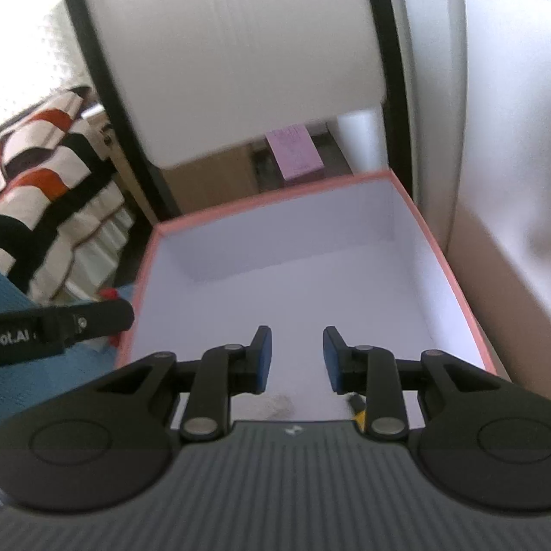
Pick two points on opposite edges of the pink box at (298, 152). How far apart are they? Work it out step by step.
Actual span ≈ 15.8 cm
Endpoints: (276, 162), (315, 146)
Span in the image = √((315 - 276)² + (162 - 146)²) = 42 px
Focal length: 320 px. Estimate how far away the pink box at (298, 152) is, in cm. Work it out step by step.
Depth = focal length × actual span / span in the image = 320 × 15.8 / 42 = 120.4 cm
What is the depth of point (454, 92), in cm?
24.7
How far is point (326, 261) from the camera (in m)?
0.424
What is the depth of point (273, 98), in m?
0.325
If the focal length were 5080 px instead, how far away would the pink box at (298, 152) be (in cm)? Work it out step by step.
Depth = focal length × actual span / span in the image = 5080 × 15.8 / 42 = 1911.0 cm
